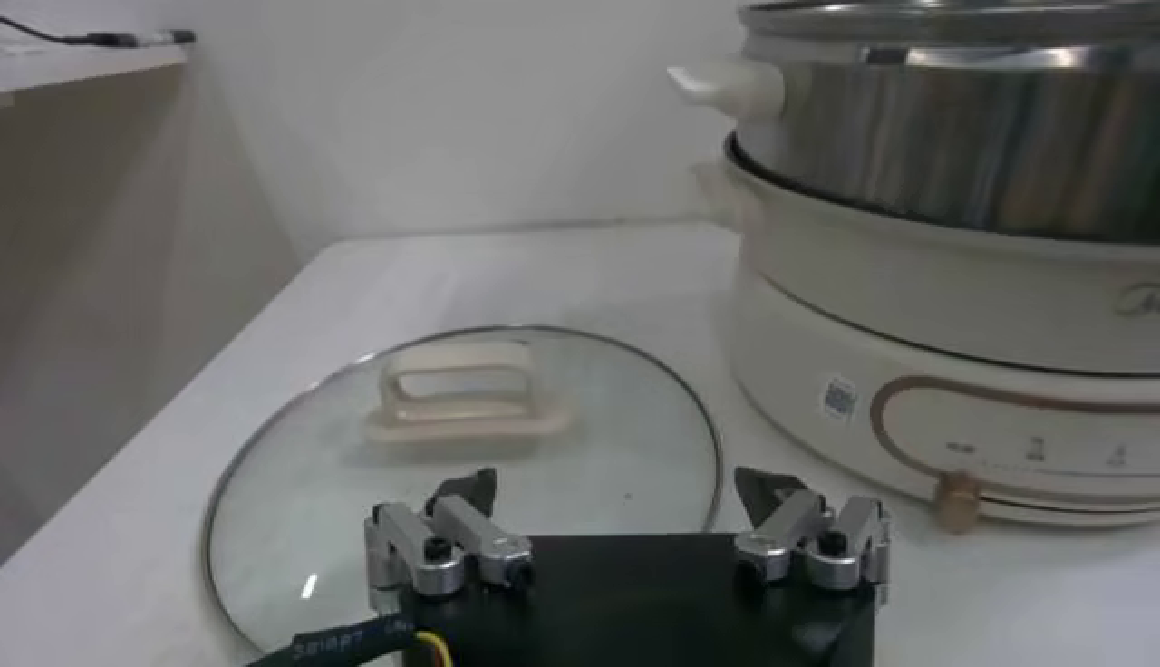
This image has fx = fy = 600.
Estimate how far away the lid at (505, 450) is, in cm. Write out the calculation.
Actual size ≈ 29.0 cm
Opposite edges: (204, 534), (696, 397)
Size in pixels = √((696 − 204)² + (534 − 397)²) = 511 px
Depth = focal length × actual size / size in pixels = 600 × 29.0 / 511 = 34.1 cm
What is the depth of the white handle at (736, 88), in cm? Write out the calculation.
Actual size ≈ 4.9 cm
Opposite edges: (676, 88), (785, 88)
Size in pixels = 785 − 676 = 109 px
Depth = focal length × actual size / size in pixels = 600 × 4.9 / 109 = 27.0 cm
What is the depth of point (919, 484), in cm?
28.5
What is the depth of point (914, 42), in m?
0.21
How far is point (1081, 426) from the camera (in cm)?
24.2
